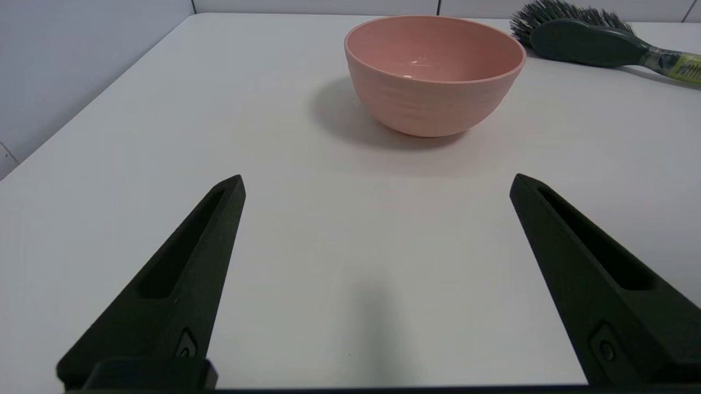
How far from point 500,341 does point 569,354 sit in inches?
1.35

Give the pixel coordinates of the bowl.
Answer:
(432, 71)

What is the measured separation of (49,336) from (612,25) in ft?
1.963

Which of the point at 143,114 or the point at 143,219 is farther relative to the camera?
the point at 143,114

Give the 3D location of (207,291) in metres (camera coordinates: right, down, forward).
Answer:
(-0.037, 0.022, 0.087)

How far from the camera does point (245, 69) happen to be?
0.429m

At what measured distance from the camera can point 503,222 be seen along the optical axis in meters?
0.246

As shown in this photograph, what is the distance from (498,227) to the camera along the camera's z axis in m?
0.243

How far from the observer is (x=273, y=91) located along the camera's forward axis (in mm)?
388

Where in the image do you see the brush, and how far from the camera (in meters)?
(591, 40), 0.423 meters

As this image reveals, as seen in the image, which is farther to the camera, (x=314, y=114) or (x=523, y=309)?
(x=314, y=114)

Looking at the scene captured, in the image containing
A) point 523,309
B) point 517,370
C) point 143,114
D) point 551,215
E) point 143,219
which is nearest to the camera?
point 551,215

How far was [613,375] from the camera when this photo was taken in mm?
74

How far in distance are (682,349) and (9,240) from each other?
0.335 metres

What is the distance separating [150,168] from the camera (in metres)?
0.289

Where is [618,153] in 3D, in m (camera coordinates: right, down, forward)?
(0.230, -0.042, 0.307)

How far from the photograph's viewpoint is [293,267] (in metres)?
0.218

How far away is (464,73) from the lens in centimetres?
35.0

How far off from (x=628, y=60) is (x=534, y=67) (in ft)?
0.350
